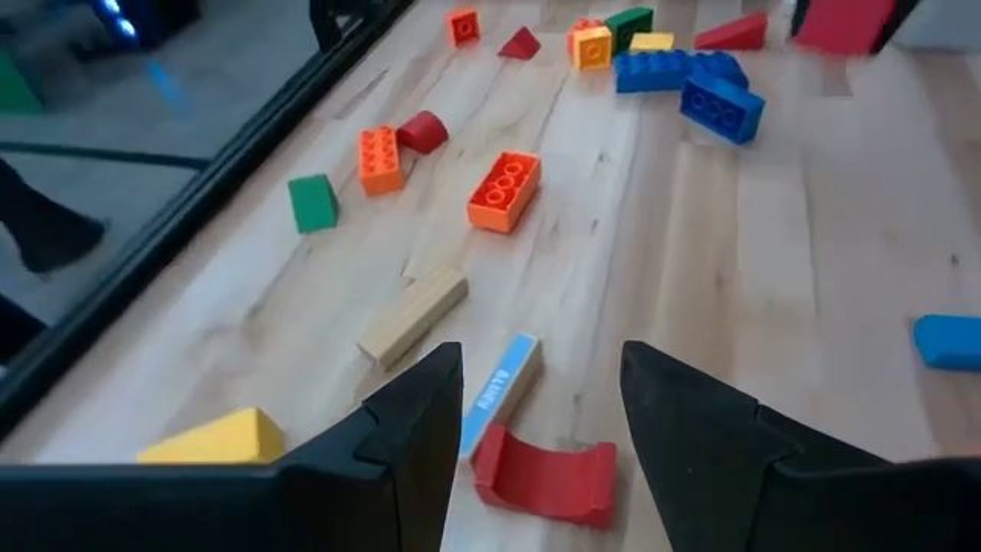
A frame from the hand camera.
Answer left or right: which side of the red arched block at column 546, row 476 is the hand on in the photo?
Left
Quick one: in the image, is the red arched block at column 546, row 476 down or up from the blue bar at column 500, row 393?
Down
